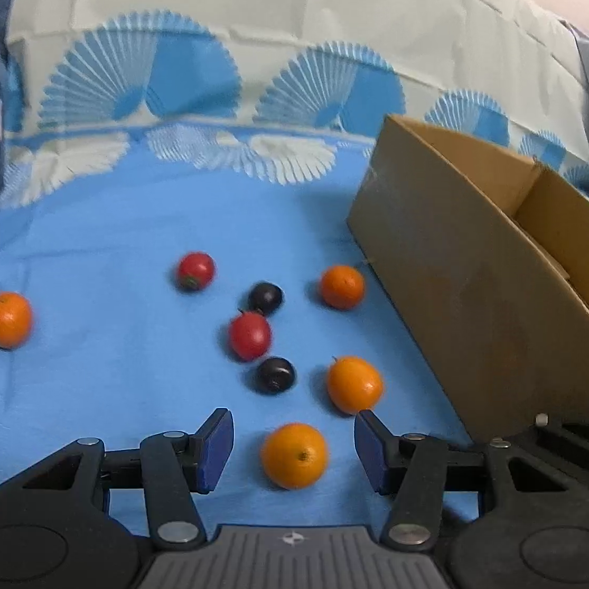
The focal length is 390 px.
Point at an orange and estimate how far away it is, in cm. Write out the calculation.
Position in the image: (295, 455)
Opposite edges: (262, 467), (327, 445)
Size in pixels = √((327 - 262)² + (467 - 445)²) = 69 px
Physical size ≈ 3.9 cm
Depth = focal length · physical size / size in pixels = 390 · 3.9 / 69 = 22.0 cm
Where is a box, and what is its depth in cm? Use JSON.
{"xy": [508, 298], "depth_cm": 23.8}
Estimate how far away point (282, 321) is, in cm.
31.5
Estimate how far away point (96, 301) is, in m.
0.277
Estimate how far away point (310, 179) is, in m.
0.475
